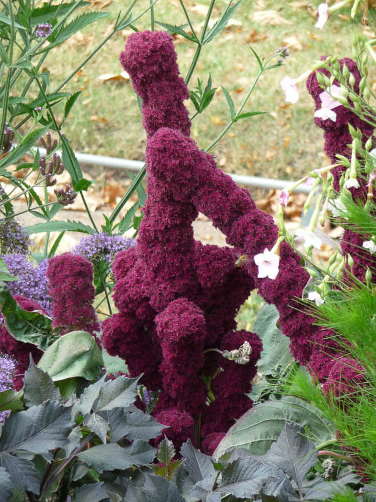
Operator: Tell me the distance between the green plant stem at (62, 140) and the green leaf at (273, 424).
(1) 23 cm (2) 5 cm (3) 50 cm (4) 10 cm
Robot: 3
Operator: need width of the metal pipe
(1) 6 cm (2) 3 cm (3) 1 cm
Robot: 2
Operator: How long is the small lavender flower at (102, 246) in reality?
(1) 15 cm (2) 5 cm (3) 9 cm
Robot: 3
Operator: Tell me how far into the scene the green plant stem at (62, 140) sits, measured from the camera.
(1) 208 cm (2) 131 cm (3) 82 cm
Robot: 2
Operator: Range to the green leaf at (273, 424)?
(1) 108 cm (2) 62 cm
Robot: 1
